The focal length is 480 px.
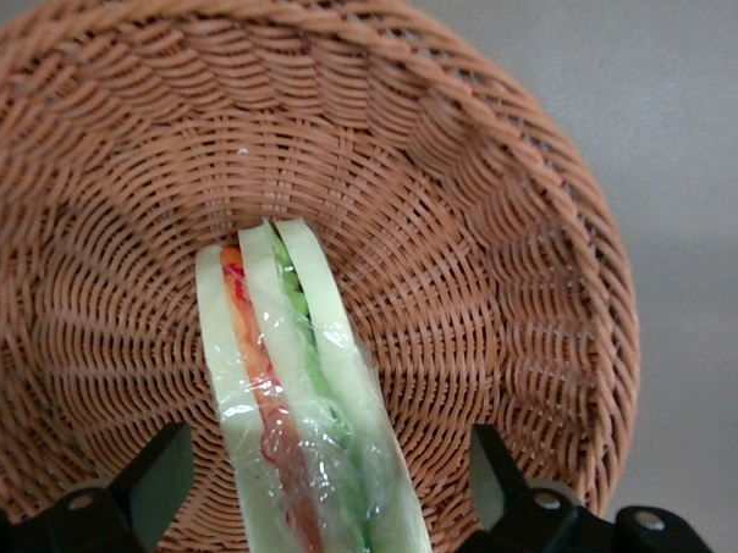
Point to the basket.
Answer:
(490, 224)

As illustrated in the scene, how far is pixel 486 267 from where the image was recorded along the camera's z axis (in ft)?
0.65

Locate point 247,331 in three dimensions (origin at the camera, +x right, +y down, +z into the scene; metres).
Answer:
(-0.041, 0.018, 0.158)

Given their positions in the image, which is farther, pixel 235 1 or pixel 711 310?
pixel 711 310

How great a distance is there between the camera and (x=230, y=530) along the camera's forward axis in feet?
0.77

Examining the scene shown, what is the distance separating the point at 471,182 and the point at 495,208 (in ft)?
0.04

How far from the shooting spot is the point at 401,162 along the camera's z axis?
0.19 meters

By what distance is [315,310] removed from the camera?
16.1 cm

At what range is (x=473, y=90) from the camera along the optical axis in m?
0.15

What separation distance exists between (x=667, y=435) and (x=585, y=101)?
167mm

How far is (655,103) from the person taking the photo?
0.653 feet

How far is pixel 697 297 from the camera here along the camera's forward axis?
21.8cm

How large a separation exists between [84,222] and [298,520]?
0.511 ft

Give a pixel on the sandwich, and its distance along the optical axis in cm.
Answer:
[296,408], 14.4 cm

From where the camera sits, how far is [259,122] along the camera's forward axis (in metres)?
0.20

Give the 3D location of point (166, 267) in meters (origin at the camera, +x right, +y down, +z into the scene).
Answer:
(-0.088, -0.004, 0.207)

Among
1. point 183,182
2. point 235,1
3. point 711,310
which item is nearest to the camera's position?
point 235,1

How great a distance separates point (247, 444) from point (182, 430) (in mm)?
20

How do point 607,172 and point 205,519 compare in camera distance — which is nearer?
point 607,172
